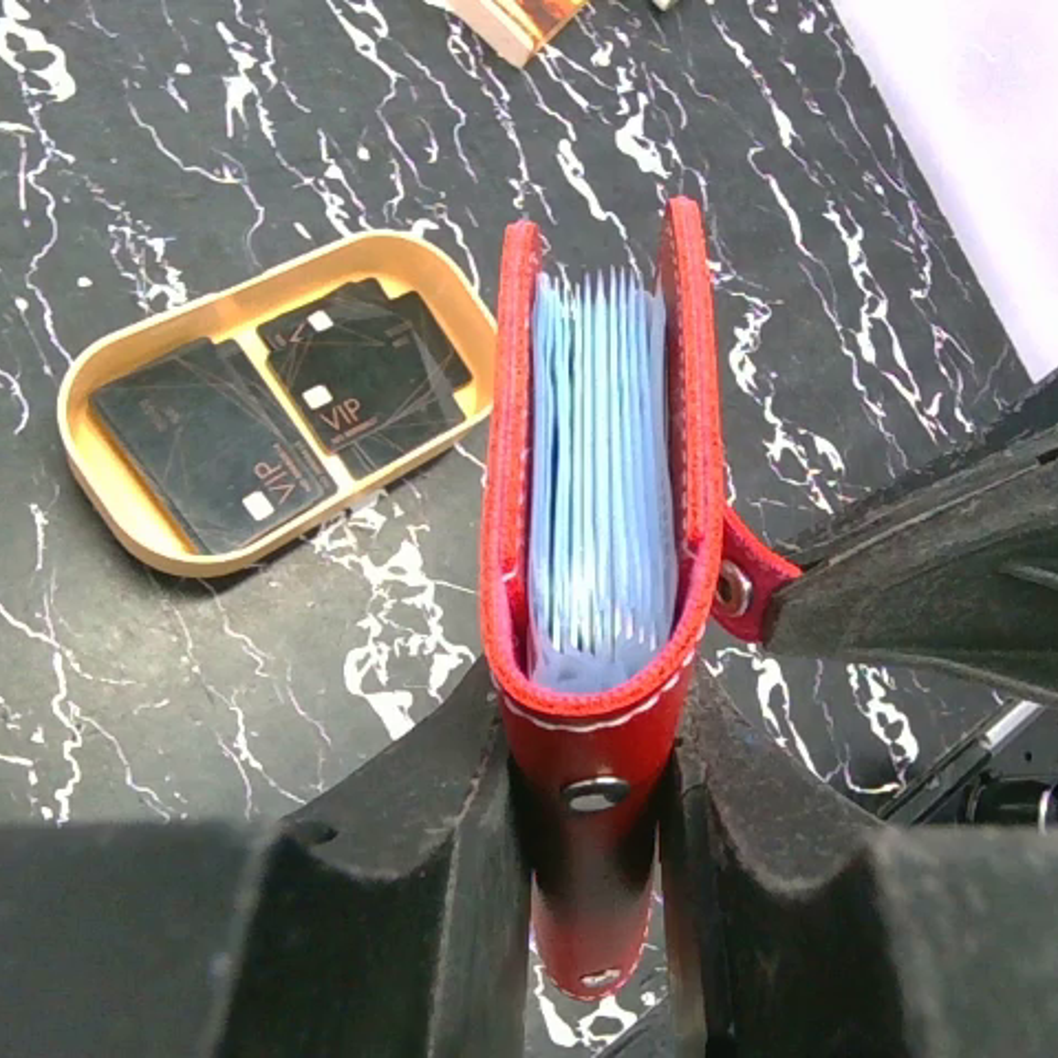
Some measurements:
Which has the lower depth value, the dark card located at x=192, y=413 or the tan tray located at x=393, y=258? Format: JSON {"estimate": "dark card"}
